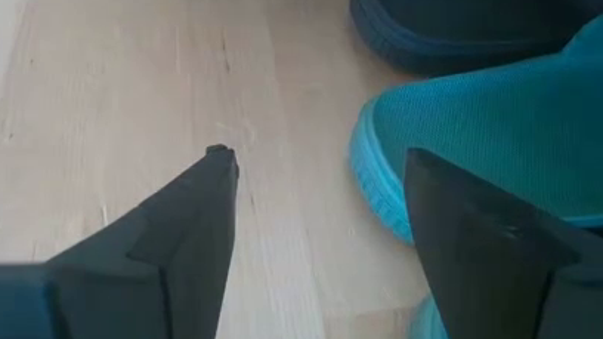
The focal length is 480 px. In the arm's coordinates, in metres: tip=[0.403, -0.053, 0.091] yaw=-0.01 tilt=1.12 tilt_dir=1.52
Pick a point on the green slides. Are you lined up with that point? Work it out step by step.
Green slides: pixel (571, 119)
Spot straight below the gripper: (279, 325)
Offset right in the picture ≈ 0.138 m
Offset up in the picture ≈ 0.089 m
Picture right, in the arm's axes = (cos(yaw), sin(yaw)) = (cos(-0.01), sin(-0.01)) = (1.000, -0.010)
Picture up, in the arm's axes = (-sin(yaw), cos(yaw)) = (0.010, 1.000)
Move = offset right × picture right + offset up × picture up = 0.138 × (1.000, -0.010) + 0.089 × (0.010, 1.000) = (0.139, 0.088) m
New position = tip + move = (0.403, -0.053) + (0.139, 0.088) = (0.542, 0.035) m
Length of the move = √(0.139² + 0.088²) = 0.165 m
Lined up (within 0.02 m)? 0.165 ≥ 0.02, so no
